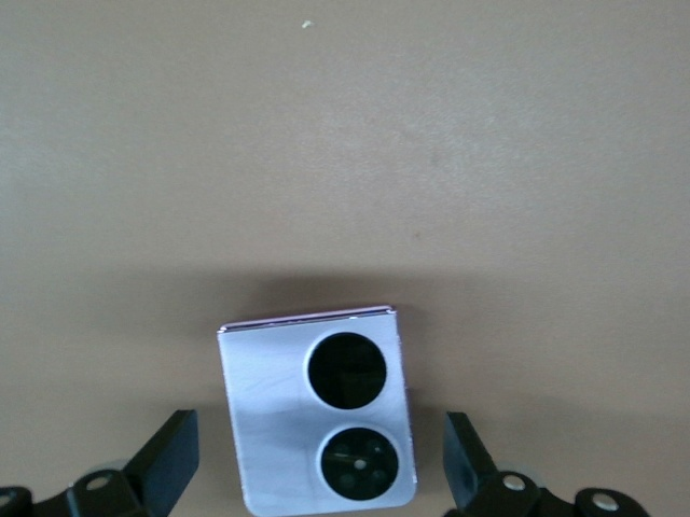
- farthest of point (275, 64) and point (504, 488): point (275, 64)
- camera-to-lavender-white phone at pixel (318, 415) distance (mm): 171
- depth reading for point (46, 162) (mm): 182
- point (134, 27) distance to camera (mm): 174
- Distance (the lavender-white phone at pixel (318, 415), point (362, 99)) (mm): 131
